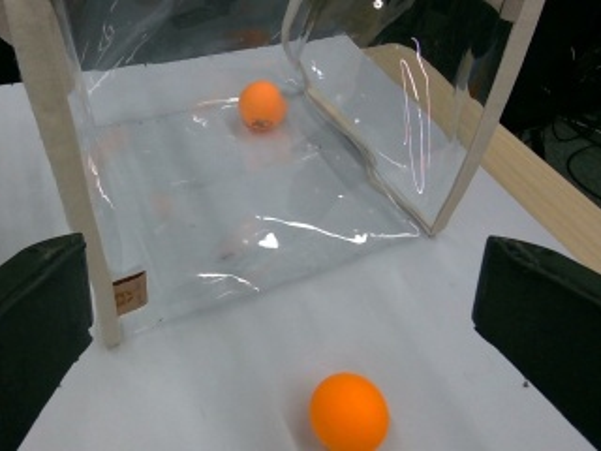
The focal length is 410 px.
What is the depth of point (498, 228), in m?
0.321
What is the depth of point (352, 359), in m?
0.246
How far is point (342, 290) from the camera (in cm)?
27.5
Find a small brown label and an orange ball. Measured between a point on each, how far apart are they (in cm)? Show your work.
Small brown label: pixel (130, 288), depth ~ 20.7 cm
Orange ball: pixel (348, 410), depth ~ 19.6 cm
Difference in the image plane ~ 12.2 cm
Depth difference = 20.7 - 19.6 = 1.1 cm
Straight-line distance = sqrt(difference in the image plane**2 + depth difference**2) = sqrt(12.2**2 + 1.1**2) = 12.2 cm
